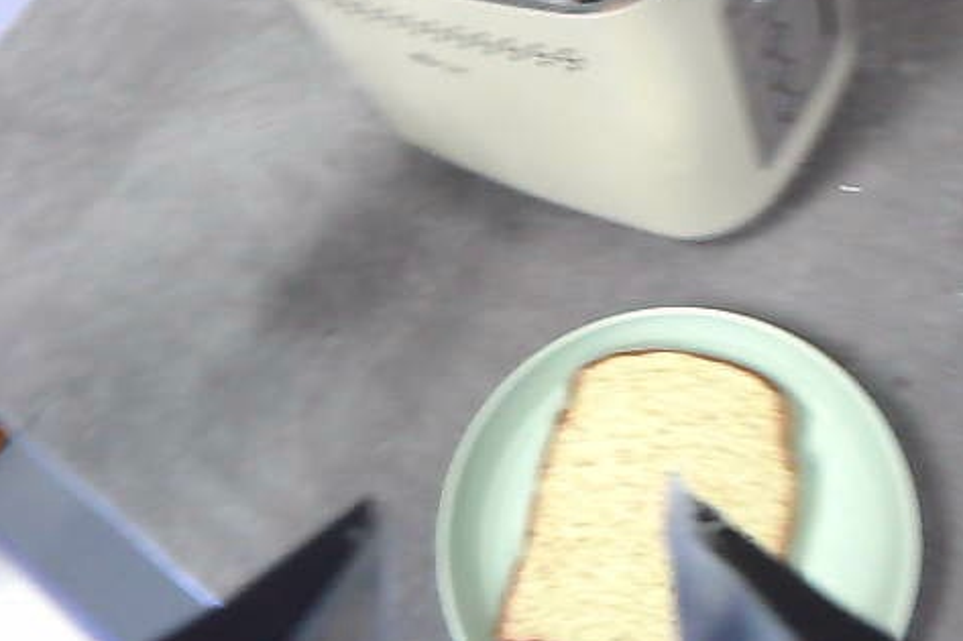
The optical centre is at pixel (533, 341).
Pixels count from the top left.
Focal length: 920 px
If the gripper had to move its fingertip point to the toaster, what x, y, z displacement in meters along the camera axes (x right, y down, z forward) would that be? (0.026, -0.138, 0.200)
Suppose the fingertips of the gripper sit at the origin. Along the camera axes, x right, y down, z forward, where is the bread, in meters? (0.050, 0.004, 0.286)
